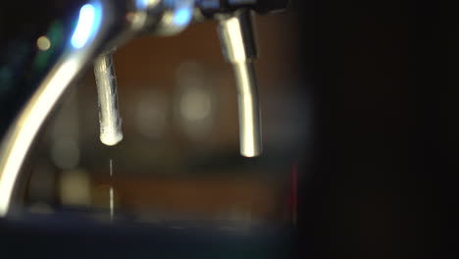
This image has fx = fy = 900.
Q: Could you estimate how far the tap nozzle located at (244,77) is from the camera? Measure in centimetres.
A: 54.3 cm.
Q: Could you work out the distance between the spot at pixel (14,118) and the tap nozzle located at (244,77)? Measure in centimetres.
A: 15.4 cm.
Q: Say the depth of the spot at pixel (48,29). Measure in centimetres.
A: 44.7 cm.
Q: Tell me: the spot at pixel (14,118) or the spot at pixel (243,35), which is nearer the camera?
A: The spot at pixel (14,118).
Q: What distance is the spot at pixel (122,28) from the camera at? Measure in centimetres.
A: 44.9 cm.
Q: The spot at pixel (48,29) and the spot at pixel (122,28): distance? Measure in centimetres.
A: 3.6 cm.
